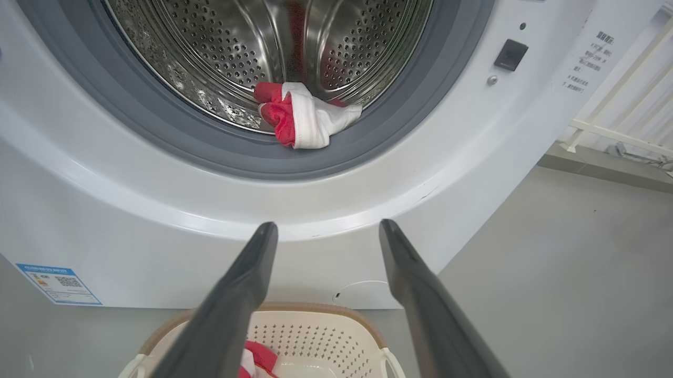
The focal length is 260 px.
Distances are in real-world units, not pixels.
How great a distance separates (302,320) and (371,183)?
0.218 metres

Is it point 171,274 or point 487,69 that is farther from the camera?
point 171,274

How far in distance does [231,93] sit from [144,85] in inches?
13.23

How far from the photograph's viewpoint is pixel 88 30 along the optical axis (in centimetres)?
17.8

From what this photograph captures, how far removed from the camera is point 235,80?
536mm

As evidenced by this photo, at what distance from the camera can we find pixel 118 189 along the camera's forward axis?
0.247 metres

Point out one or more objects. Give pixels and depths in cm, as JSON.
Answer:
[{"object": "drum", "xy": [221, 48], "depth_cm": 49.6}]

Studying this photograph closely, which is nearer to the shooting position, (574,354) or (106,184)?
(106,184)

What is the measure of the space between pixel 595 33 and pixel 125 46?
0.403 m

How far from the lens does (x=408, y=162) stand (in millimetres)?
276

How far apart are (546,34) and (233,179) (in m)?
0.308

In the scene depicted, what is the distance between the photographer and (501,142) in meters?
0.251

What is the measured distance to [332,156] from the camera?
0.853ft

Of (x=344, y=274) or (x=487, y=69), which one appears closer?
(x=487, y=69)

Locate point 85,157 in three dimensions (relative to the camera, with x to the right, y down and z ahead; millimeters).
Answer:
(-232, -43, 225)

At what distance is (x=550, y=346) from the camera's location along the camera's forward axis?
0.558 metres

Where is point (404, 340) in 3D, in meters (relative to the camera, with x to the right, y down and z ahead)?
(0.126, 0.262, 0.486)

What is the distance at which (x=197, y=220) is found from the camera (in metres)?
0.285
